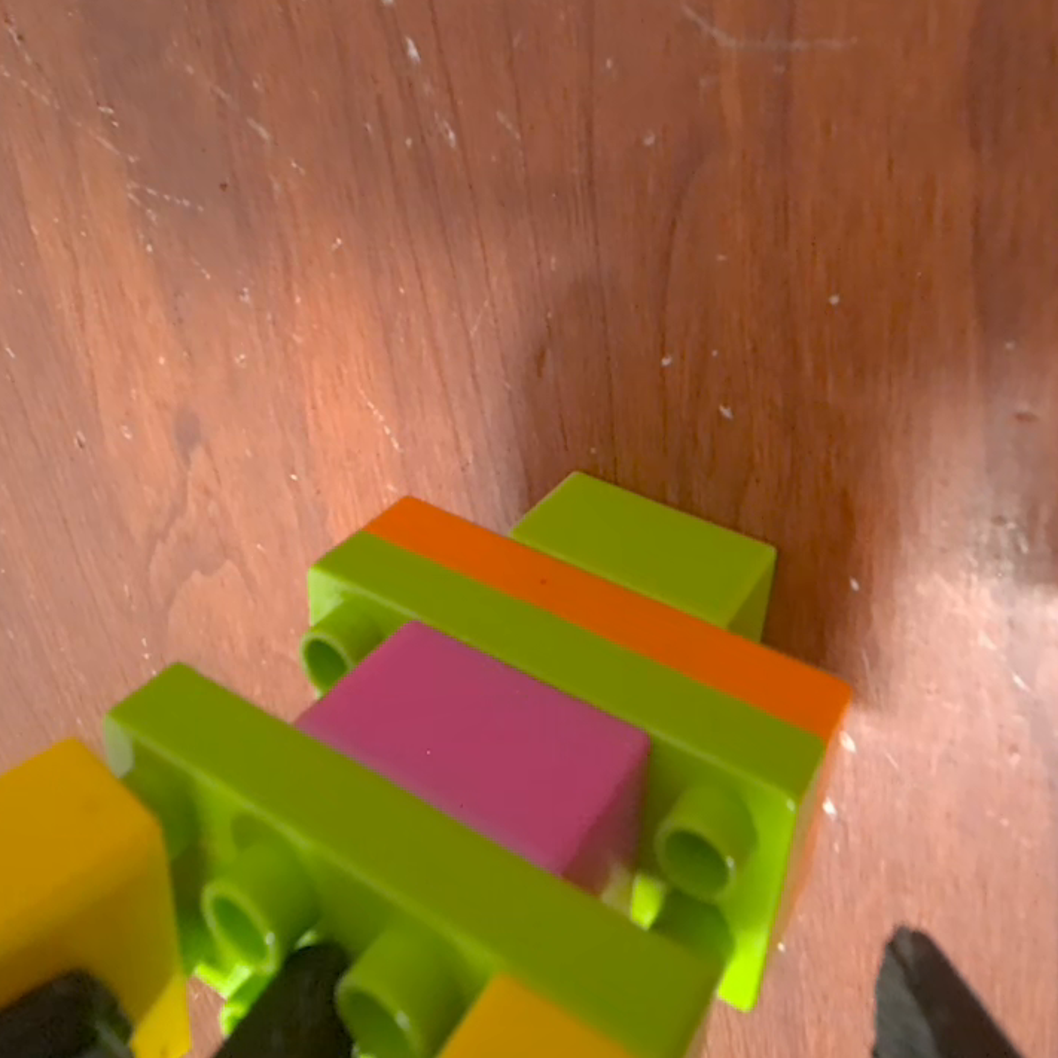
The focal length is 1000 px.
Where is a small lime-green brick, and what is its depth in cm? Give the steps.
Location: (616, 534)
Edges: (539, 502), (769, 596)
Apparent size = √((769 - 539)² + (596 - 502)²) = 248 px
Actual size ≈ 3.3 cm
Distance from the camera = focal length × actual size / apparent size = 1000 × 3.3 / 248 = 13.3 cm
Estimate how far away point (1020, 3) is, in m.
0.096
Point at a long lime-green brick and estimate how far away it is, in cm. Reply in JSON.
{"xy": [219, 764], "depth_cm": 9.2}
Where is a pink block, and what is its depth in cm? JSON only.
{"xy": [527, 764], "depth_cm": 9.6}
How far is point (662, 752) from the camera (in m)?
0.100
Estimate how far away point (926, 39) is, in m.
0.101
